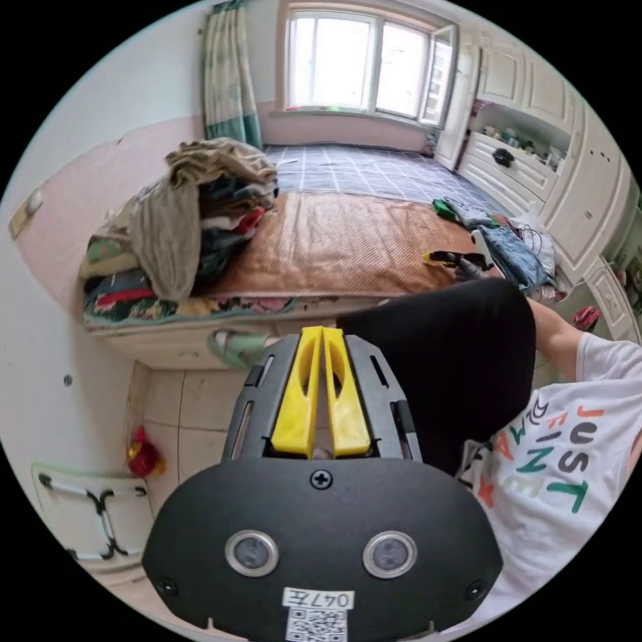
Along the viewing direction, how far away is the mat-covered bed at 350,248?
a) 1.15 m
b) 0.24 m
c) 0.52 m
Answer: a) 1.15 m
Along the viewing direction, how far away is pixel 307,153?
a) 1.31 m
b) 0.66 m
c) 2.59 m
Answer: c) 2.59 m
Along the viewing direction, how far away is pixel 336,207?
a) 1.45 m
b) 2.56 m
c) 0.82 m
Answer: a) 1.45 m
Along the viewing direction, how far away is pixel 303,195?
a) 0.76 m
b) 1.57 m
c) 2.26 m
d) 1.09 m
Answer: b) 1.57 m
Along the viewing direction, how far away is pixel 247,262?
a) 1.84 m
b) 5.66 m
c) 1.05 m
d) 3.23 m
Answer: c) 1.05 m
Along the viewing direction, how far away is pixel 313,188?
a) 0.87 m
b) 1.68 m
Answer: b) 1.68 m
